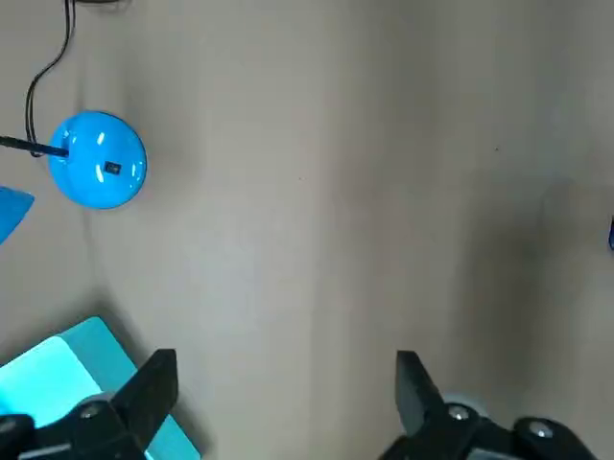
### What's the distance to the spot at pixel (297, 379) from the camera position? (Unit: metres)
About 0.614 m

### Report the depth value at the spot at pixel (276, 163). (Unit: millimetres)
About 559 mm

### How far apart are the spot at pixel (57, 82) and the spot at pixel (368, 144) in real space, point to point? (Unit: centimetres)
About 46.4 cm

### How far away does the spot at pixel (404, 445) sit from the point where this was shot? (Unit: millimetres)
About 77 mm

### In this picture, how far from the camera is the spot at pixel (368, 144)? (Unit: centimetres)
About 55.8 cm

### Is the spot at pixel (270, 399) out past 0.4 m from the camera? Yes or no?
Yes

